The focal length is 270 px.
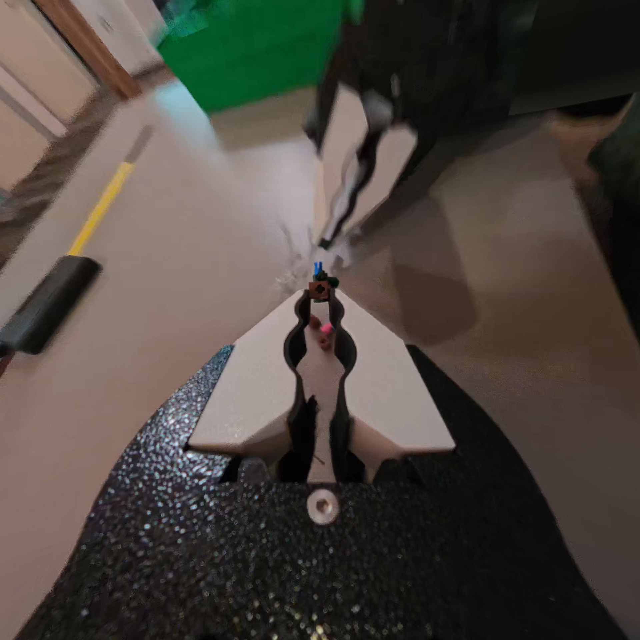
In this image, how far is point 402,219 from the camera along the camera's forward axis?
0.24 m

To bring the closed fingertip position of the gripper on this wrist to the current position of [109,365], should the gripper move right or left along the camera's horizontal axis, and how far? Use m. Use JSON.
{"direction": "left", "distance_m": 0.212}

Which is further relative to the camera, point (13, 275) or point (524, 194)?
point (13, 275)

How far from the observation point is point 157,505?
0.174 ft

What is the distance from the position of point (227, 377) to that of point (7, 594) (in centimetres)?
28.9

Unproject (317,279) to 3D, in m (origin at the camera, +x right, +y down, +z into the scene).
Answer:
(-0.001, -0.022, 0.147)

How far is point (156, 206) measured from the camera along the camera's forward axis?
0.39 m

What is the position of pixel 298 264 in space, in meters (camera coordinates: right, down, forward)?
(-0.021, -0.053, 0.255)

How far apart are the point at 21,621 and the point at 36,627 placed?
0.875ft

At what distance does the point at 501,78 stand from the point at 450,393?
0.29 m

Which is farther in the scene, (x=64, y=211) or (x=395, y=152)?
(x=64, y=211)

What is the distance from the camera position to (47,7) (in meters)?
2.19

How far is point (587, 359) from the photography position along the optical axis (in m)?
0.15

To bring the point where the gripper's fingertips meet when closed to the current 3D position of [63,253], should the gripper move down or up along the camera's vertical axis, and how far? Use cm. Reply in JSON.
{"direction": "up", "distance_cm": 8.6}

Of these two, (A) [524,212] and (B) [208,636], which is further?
(A) [524,212]

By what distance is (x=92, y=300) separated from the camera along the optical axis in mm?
331

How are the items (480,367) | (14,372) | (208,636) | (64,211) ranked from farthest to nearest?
1. (64,211)
2. (14,372)
3. (480,367)
4. (208,636)

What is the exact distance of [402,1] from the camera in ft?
0.50

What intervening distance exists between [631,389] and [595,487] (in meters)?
0.06

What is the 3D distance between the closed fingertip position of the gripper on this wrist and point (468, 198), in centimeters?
17.2

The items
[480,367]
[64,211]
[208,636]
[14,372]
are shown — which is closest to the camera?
[208,636]

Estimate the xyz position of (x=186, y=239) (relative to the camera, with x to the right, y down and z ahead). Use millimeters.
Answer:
(-163, -98, 327)

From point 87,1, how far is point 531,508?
5041 mm

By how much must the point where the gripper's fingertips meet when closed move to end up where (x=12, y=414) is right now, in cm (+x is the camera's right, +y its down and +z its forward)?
(-32.1, 11.4, 12.8)

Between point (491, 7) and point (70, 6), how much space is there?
3.85 m

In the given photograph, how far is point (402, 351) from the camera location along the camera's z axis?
93 mm

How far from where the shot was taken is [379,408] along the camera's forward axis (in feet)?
0.24
